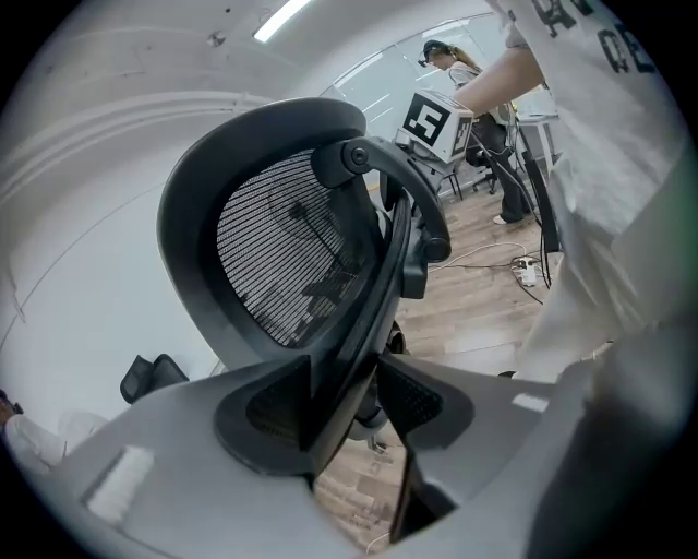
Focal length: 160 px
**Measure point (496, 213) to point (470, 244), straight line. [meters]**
roughly 0.578 m

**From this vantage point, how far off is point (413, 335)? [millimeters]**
1028 mm from the camera.

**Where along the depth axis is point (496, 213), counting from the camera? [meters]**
The depth is 1.324 m.

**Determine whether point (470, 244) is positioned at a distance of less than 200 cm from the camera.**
Yep.

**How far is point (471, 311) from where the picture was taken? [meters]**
Somewhere near 0.892 m.

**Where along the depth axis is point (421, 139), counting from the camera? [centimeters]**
It's about 17.2 cm away.

